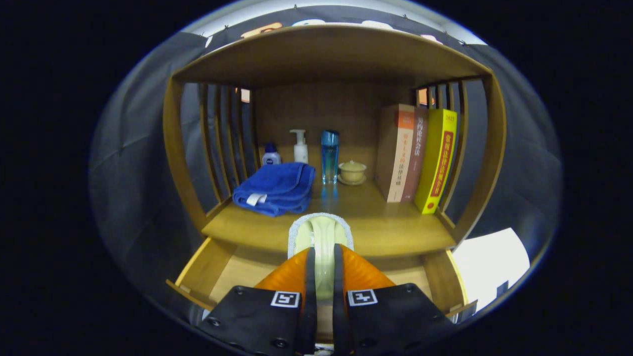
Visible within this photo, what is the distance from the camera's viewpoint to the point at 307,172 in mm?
414

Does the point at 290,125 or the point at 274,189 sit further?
the point at 290,125

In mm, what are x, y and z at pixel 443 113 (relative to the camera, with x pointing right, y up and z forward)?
(254, 154, 231)

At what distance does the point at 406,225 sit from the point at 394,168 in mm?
155

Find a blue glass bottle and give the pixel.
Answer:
[329,156]

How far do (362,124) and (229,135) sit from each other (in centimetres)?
40.5

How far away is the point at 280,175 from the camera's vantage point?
0.392m

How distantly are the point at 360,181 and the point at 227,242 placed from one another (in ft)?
1.326

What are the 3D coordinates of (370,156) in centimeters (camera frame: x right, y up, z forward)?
(18.3, 8.4, 52.7)

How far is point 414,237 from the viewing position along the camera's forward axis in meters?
0.256

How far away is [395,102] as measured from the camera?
43.8cm

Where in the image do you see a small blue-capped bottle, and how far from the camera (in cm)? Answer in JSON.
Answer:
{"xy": [271, 155], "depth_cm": 53.2}

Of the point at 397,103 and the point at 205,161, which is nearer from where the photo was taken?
the point at 397,103

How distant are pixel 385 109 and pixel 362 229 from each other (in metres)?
0.365

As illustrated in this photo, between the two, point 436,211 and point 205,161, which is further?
point 205,161

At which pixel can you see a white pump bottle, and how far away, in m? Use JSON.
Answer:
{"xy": [300, 146], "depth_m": 0.513}

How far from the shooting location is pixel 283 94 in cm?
47.8

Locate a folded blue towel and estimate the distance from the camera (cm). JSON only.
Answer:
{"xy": [275, 187], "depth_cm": 36.8}

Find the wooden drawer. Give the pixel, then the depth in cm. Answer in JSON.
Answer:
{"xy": [207, 269], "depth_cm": 24.4}

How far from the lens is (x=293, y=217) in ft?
1.136

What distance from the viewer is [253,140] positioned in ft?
1.741

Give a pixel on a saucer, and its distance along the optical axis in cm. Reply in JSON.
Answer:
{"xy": [347, 182], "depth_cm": 49.3}

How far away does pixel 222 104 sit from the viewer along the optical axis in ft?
1.130
